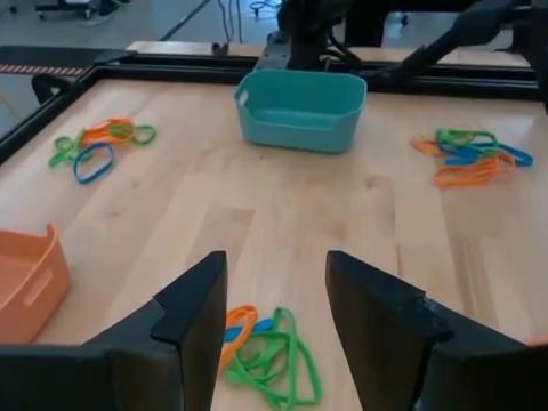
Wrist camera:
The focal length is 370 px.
Please report the distance between the fingertips and the teal basket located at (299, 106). Answer in cm. Number only.
43.0

